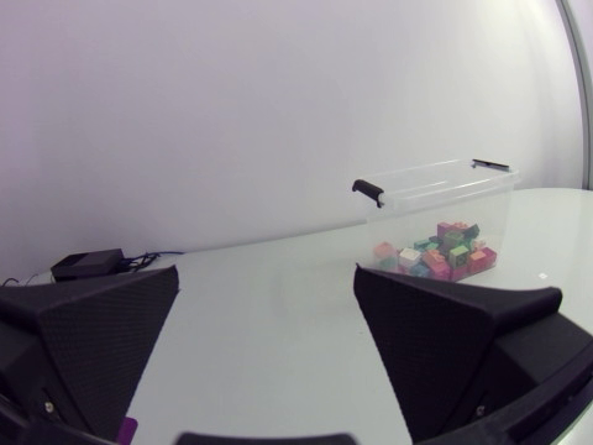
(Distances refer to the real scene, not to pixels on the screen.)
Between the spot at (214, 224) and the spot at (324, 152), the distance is thirty-six centimetres.
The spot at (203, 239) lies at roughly seventy-seven centimetres from the camera.
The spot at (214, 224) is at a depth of seventy-six centimetres.
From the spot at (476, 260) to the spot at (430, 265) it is eleven centimetres.
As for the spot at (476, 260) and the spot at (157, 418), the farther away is the spot at (476, 260).
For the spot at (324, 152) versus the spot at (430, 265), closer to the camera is the spot at (430, 265).
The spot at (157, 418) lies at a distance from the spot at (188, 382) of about seven centimetres.
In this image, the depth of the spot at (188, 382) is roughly thirty-one centimetres.
